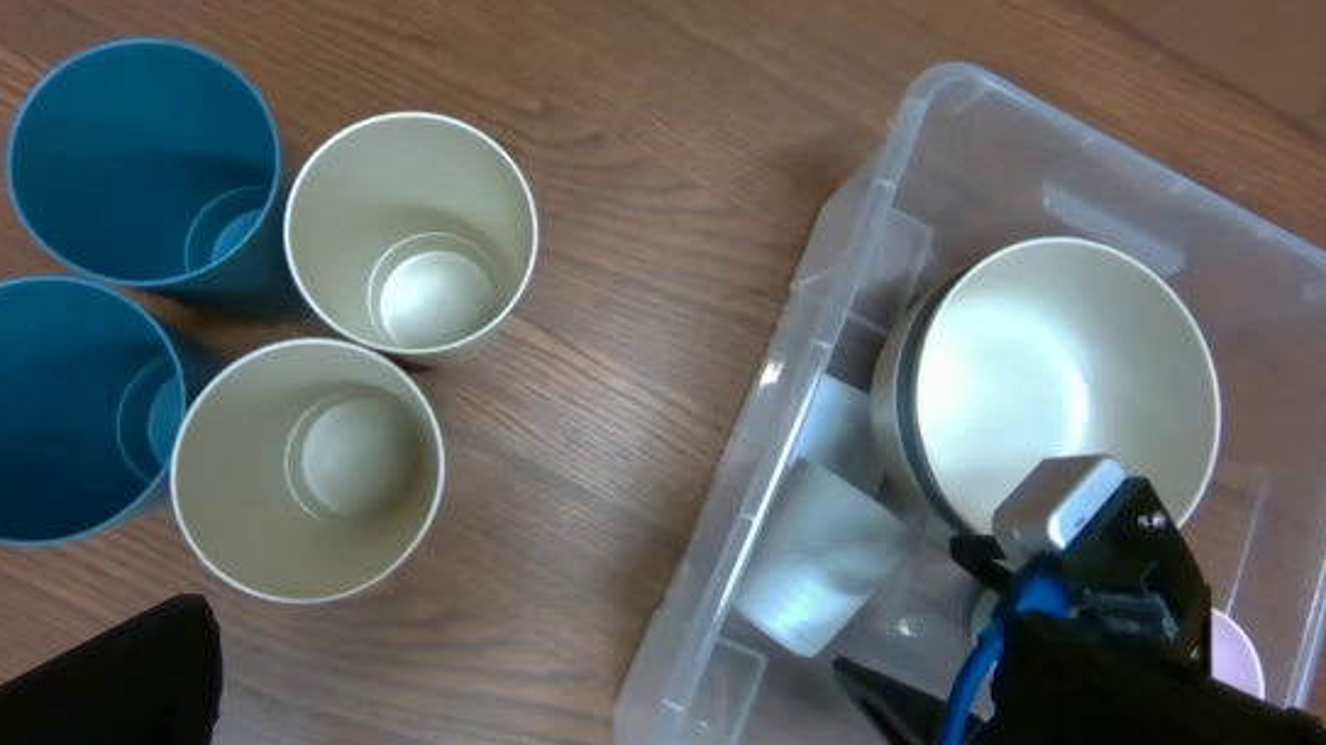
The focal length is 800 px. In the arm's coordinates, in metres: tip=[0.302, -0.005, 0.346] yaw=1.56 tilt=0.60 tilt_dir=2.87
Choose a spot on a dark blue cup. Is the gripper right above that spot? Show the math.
Dark blue cup: pixel (52, 379)
Where the gripper would land: (501, 493)
Offset right in the image: about -0.192 m
Offset up in the image: about 0.050 m
Image right, in the arm's axes = (cos(yaw), sin(yaw)) = (cos(1.56), sin(1.56)) = (0.011, 1.000)
Image up, in the arm's axes = (-sin(yaw), cos(yaw)) = (-1.000, 0.011)
Move = offset right * image right + offset up * image up = -0.192 * (0.011, 1.000) + 0.050 * (-1.000, 0.011) = (-0.052, -0.191) m
New position = tip + move = (0.302, -0.005) + (-0.052, -0.191) = (0.250, -0.196) m
Length of the move = sqrt((-0.052)^2 + (-0.191)^2) = 0.198 m
Lined up (within 0.02 m)? 0.198 >= 0.02, so no
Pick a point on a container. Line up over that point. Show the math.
Container: pixel (995, 172)
Where the gripper would land: (501, 493)
Offset right in the image: about 0.252 m
Offset up in the image: about 0.173 m
Image right, in the arm's axes = (cos(yaw), sin(yaw)) = (cos(1.56), sin(1.56)) = (0.011, 1.000)
Image up, in the arm's axes = (-sin(yaw), cos(yaw)) = (-1.000, 0.011)
Move = offset right * image right + offset up * image up = 0.252 * (0.011, 1.000) + 0.173 * (-1.000, 0.011) = (-0.170, 0.254) m
New position = tip + move = (0.302, -0.005) + (-0.170, 0.254) = (0.132, 0.249) m
Length of the move = sqrt((-0.170)^2 + 0.254^2) = 0.306 m
Lined up before the move (within 0.02 m)? 0.306 >= 0.02, so no
